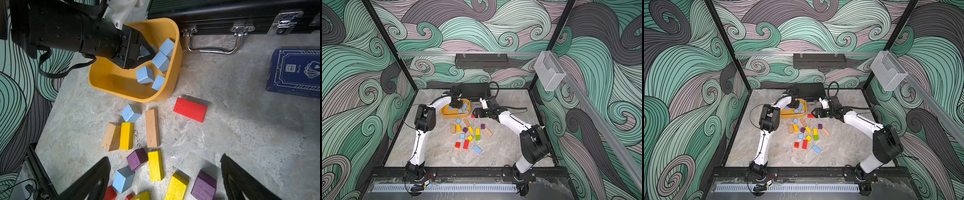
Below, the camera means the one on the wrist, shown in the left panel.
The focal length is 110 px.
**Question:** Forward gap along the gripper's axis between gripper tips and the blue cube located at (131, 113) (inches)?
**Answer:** 6.0 inches

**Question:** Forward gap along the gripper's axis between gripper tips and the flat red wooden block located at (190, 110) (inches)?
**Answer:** 4.8 inches

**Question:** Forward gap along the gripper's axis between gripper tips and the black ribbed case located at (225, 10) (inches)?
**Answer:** 6.3 inches

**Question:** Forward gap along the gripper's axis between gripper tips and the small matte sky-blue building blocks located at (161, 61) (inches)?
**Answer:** 7.5 inches

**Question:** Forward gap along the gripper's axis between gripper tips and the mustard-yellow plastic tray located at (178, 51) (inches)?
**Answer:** 6.4 inches

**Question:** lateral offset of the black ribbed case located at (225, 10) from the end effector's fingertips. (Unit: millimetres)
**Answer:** right 99 millimetres

